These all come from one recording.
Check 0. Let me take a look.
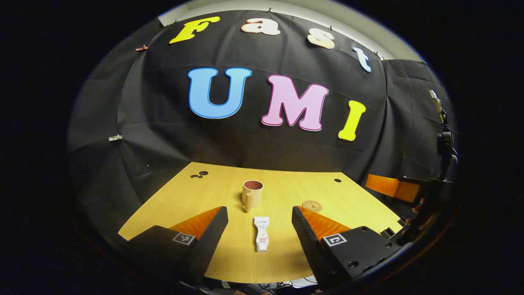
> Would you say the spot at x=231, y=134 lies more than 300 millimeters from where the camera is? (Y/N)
Y
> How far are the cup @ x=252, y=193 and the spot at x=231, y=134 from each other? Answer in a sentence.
It's about 402 millimeters.
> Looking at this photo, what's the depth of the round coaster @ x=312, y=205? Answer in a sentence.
The camera is 501 millimeters from the round coaster @ x=312, y=205.
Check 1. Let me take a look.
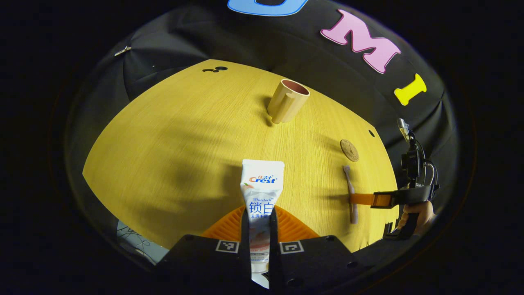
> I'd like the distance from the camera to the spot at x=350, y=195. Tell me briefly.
Roughly 242 millimeters from the viewpoint.
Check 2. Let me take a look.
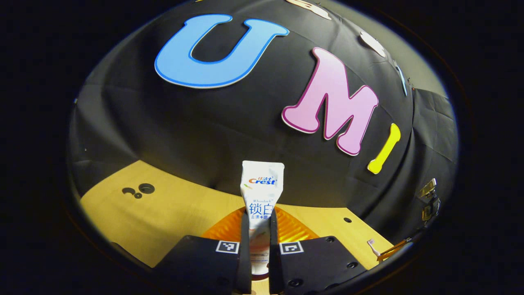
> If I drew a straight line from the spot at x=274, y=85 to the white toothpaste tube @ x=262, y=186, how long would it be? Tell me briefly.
Approximately 252 millimeters.
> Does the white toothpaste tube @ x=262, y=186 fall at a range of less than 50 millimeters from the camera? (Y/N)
N
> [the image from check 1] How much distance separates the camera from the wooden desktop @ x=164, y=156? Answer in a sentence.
I'd say 185 millimeters.
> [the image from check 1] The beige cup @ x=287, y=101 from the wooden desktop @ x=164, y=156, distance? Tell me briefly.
Just about 253 millimeters.
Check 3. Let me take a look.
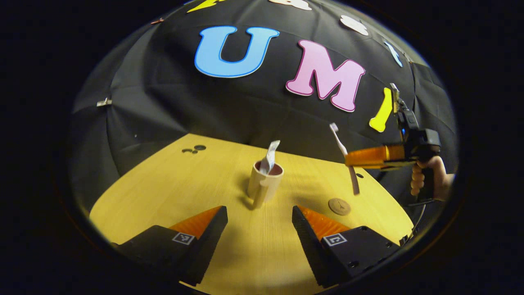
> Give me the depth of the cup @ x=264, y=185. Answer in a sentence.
That's 233 millimeters.
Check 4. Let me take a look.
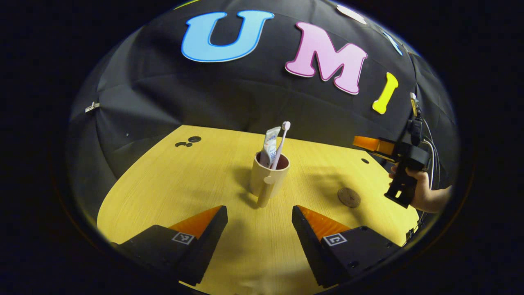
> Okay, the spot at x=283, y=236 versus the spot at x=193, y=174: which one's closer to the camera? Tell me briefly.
Closer: the spot at x=283, y=236
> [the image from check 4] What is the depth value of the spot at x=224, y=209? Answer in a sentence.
It's roughly 135 millimeters from the lens.
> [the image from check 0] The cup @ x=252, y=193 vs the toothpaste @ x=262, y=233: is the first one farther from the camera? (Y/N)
Y
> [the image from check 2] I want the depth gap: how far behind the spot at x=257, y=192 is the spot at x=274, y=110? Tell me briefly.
Something like 170 millimeters.
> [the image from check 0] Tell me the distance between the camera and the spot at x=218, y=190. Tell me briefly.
547 millimeters, roughly.
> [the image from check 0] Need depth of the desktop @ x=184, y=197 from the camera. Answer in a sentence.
The depth is 440 millimeters.
